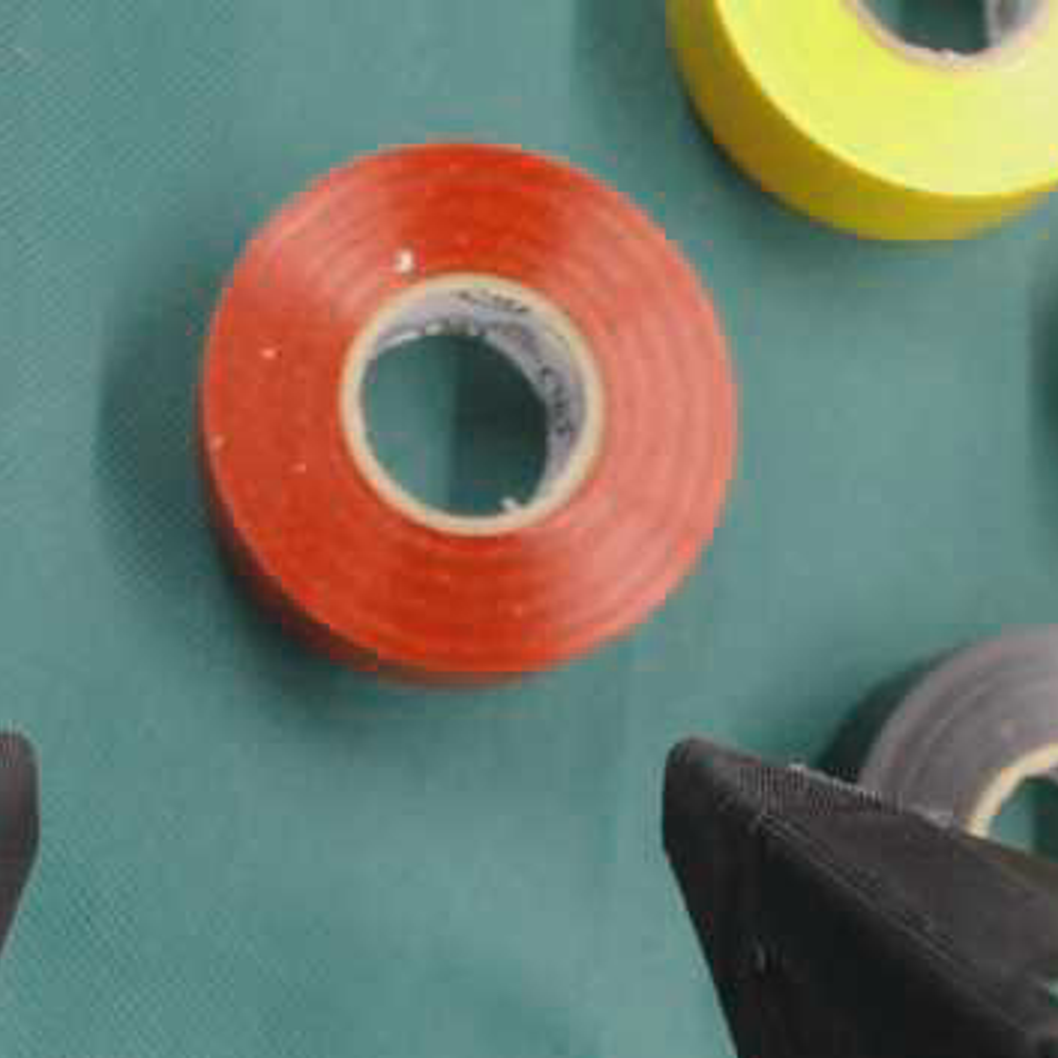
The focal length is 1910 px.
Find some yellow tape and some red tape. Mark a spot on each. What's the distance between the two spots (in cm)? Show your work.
Yellow tape: at (891, 136), depth ≈ 27.2 cm
Red tape: at (487, 241), depth ≈ 26.1 cm
Difference in the image plane ≈ 6.1 cm
Depth difference = 27.2 − 26.1 = 1.1 cm
Total distance = √(difference in the image plane² + depth difference²) = √(6.1² + 1.1²) = 6.2 cm
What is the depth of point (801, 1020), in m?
0.138
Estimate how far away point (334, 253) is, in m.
0.258
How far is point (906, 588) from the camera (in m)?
0.284
